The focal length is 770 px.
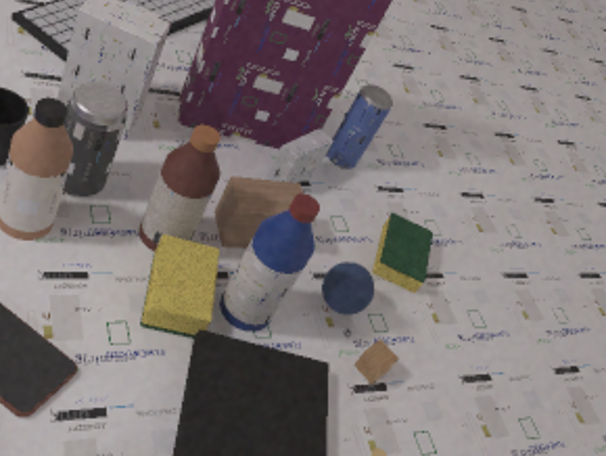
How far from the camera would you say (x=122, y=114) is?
0.87 metres

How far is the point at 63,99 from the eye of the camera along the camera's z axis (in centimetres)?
101.0

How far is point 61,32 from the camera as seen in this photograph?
1113 millimetres

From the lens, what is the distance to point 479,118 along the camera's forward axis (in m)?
1.45

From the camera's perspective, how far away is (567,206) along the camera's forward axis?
1.37 m

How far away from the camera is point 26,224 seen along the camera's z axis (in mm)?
858

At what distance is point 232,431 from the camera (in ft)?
2.61

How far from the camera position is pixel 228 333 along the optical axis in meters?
0.90

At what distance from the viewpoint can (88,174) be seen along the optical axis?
0.92m

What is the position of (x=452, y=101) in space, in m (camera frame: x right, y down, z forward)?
(0.289, -0.245, 1.454)

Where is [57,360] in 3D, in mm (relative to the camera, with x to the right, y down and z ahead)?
(-244, 131, 789)
